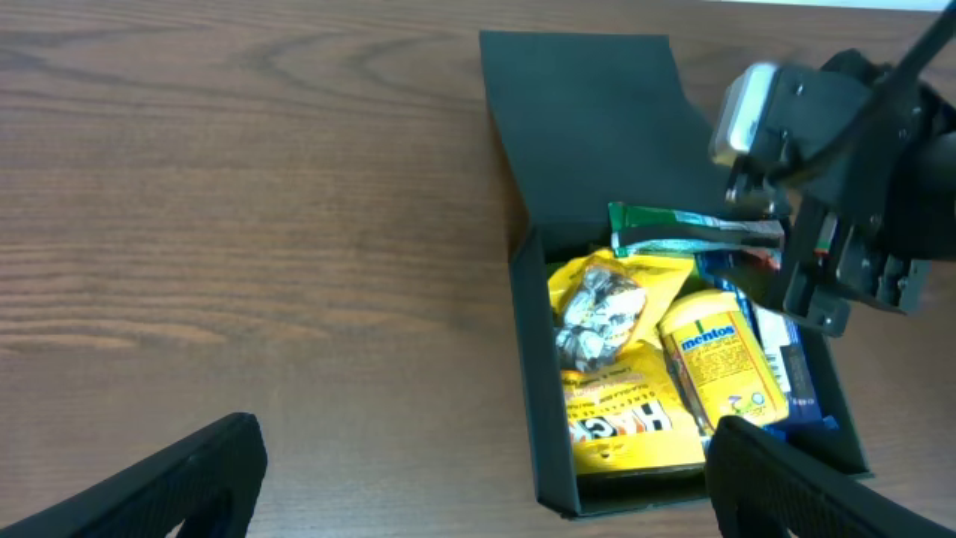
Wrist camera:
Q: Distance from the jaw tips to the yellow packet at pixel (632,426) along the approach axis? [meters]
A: I'd say 0.160 m.
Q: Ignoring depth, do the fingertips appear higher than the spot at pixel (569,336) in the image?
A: No.
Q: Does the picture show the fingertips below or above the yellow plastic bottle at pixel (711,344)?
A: In the picture, the fingertips are below the yellow plastic bottle at pixel (711,344).
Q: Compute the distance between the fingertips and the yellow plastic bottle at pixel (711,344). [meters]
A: Close to 0.272 m.
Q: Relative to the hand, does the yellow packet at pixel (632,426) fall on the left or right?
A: Going by the photo, right.
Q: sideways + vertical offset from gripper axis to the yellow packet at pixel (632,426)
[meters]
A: The gripper should go 0.095 m right and 0.151 m down.
